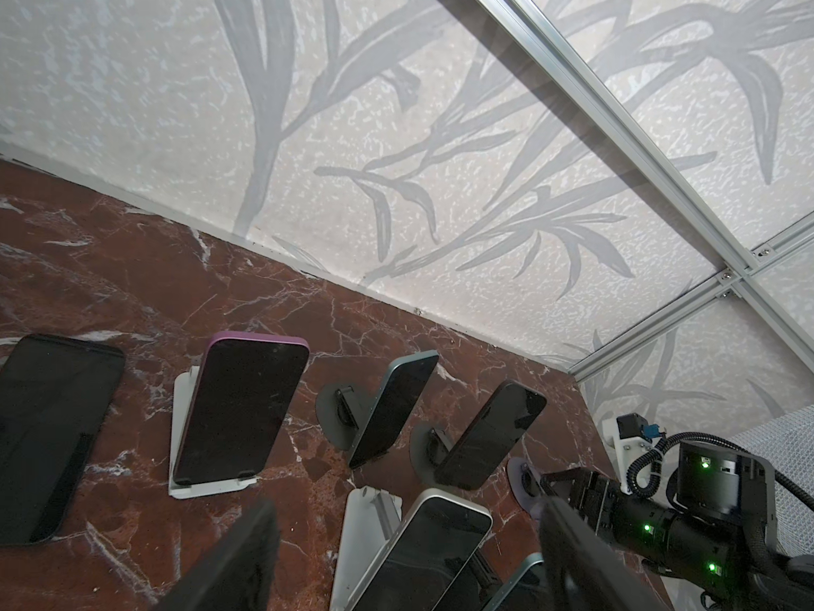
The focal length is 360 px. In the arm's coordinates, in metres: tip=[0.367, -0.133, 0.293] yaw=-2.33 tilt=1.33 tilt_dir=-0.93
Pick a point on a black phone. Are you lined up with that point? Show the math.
Black phone: pixel (18, 435)
Where the gripper would land if lowered straight down: below the picture
Error right in the picture ≈ -0.155 m
Error up in the picture ≈ 0.102 m
Picture right, in the arm's axes = (cos(yaw), sin(yaw)) = (cos(-2.33), sin(-2.33)) = (-0.688, -0.725)
Picture up, in the arm's axes = (-sin(yaw), cos(yaw)) = (0.725, -0.688)
Move = error right × picture right + error up × picture up = -0.155 × (-0.688, -0.725) + 0.102 × (0.725, -0.688) = (0.181, 0.042) m
New position = tip + move = (0.367, -0.133) + (0.181, 0.042) = (0.548, -0.091) m
Distance to move = √(0.181² + 0.042²) = 0.186 m
Lined up (within 0.02 m)? 0.186 ≥ 0.02, so no
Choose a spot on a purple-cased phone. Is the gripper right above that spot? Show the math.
Purple-cased phone: pixel (241, 410)
Where the gripper would land if lowered straight down: below the picture
Error right in the picture ≈ -0.027 m
Error up in the picture ≈ 0.122 m
Picture right, in the arm's axes = (cos(yaw), sin(yaw)) = (cos(-2.33), sin(-2.33)) = (-0.688, -0.725)
Picture up, in the arm's axes = (-sin(yaw), cos(yaw)) = (0.725, -0.688)
Move = error right × picture right + error up × picture up = -0.027 × (-0.688, -0.725) + 0.122 × (0.725, -0.688) = (0.107, -0.064) m
New position = tip + move = (0.367, -0.133) + (0.107, -0.064) = (0.474, -0.197) m
Distance to move = √(0.107² + (-0.064)²) = 0.125 m
Lined up (within 0.02 m)? 0.125 ≥ 0.02, so no
